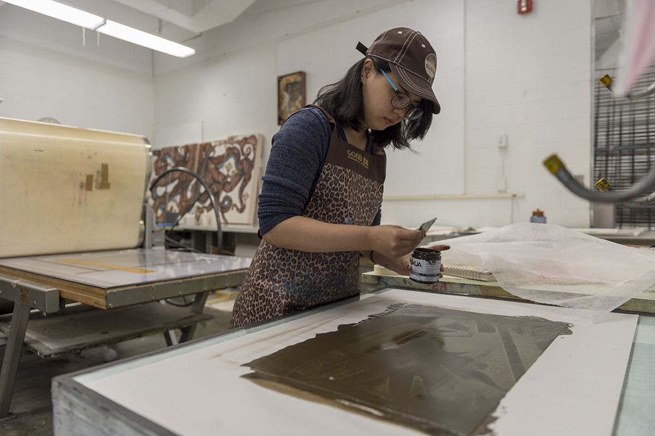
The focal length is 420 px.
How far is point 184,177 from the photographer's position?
19.4 feet

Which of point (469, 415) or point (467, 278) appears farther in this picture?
point (467, 278)

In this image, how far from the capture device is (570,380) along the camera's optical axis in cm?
66

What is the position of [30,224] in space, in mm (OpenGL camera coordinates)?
(-1644, -33, -2320)

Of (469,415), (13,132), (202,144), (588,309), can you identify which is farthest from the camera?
(202,144)

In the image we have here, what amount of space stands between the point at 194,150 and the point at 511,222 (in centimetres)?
437

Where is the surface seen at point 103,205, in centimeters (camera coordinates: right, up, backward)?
(-138, 7, -258)

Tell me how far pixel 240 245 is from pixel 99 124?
117 inches

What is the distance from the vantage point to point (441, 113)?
3676mm

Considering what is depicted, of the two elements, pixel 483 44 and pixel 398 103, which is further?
pixel 483 44

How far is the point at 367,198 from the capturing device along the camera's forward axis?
4.19ft

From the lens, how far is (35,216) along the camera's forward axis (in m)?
2.33

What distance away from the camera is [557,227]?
1.39m

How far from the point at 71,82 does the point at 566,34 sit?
19.9 feet

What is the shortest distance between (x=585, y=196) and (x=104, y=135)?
9.11 ft

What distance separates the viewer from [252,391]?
1.98ft

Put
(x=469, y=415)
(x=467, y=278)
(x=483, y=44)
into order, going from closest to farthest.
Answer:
(x=469, y=415), (x=467, y=278), (x=483, y=44)

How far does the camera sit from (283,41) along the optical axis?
501 centimetres

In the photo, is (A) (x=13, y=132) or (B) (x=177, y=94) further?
(B) (x=177, y=94)

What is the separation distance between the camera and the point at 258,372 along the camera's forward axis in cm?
67

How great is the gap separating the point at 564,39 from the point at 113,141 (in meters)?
3.28

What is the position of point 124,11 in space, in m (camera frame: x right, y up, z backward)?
(-2.83, 2.88, -5.84)

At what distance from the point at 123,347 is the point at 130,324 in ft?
3.58
